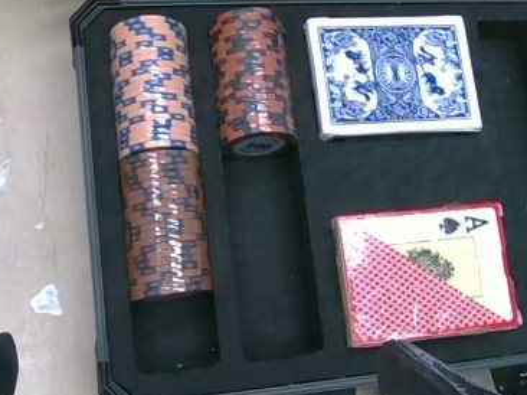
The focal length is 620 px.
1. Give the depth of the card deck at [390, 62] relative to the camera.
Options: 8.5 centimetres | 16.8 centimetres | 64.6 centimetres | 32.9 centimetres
32.9 centimetres
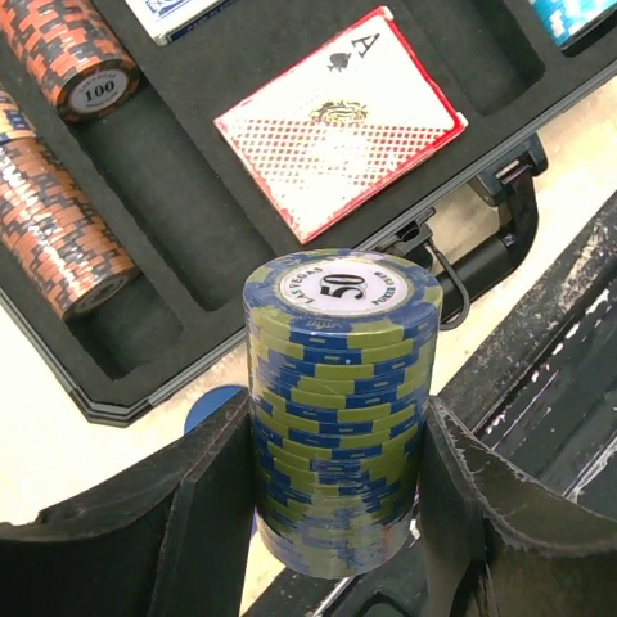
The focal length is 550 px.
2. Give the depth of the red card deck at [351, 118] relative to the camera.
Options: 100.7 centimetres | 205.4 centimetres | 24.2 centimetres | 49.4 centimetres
24.2 centimetres
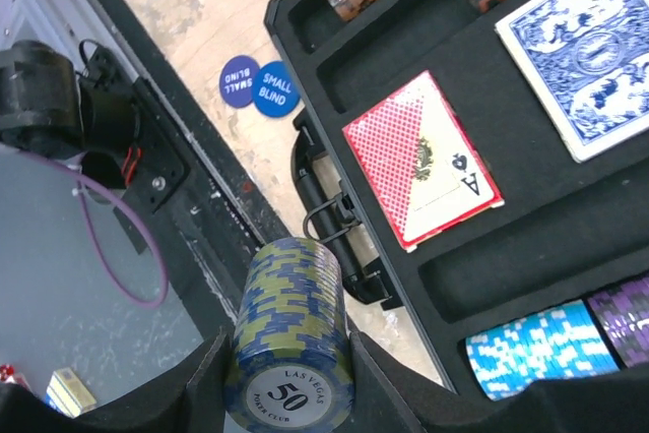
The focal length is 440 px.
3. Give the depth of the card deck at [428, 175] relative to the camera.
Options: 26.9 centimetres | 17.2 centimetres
26.9 centimetres
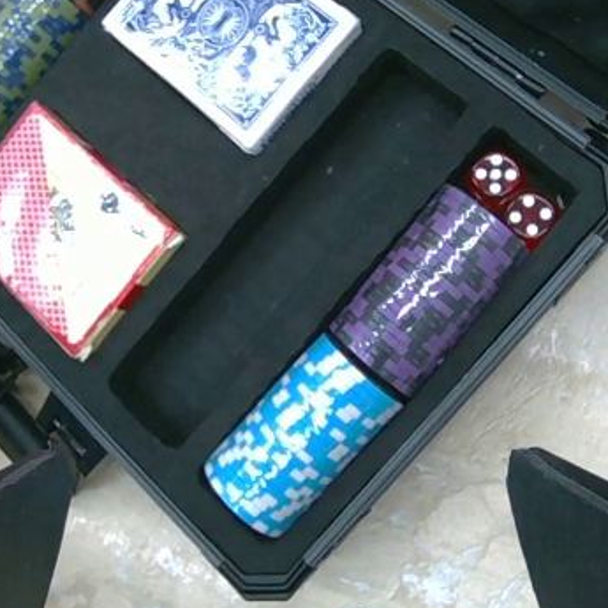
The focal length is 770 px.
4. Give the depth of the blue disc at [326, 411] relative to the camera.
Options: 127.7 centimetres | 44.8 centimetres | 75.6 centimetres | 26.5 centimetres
26.5 centimetres
